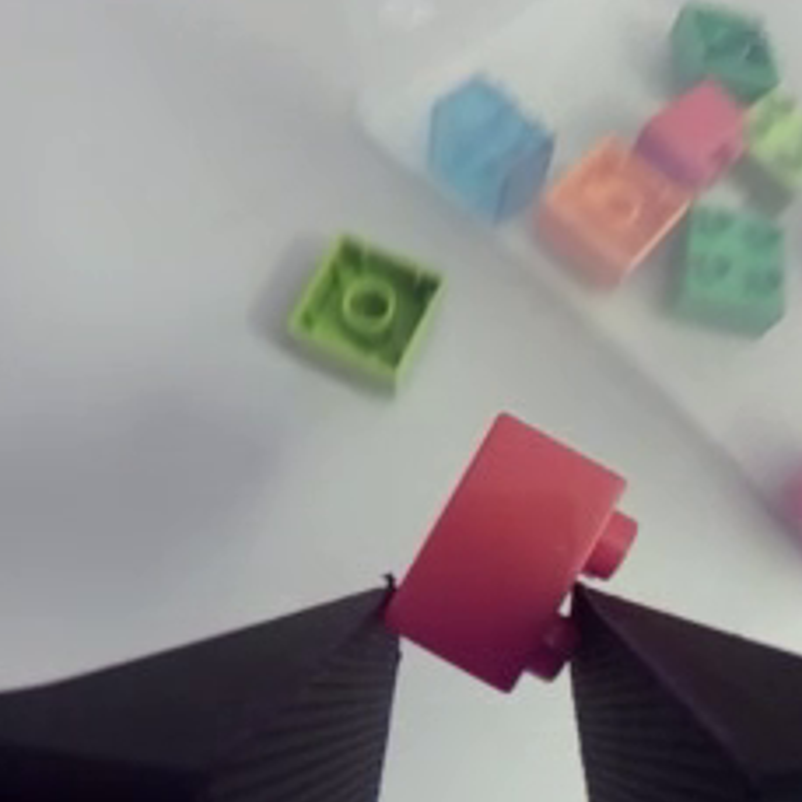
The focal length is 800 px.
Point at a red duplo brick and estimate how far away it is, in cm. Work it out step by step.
Position in the image: (516, 541)
Edges: (456, 665), (577, 452)
Size in pixels = √((577 − 456)² + (665 − 452)²) = 245 px
Actual size ≈ 3.2 cm
Distance from the camera = focal length × actual size / size in pixels = 800 × 3.2 / 245 = 10.4 cm
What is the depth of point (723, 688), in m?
0.060
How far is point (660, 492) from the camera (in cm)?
22.0
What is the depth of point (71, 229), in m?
0.219
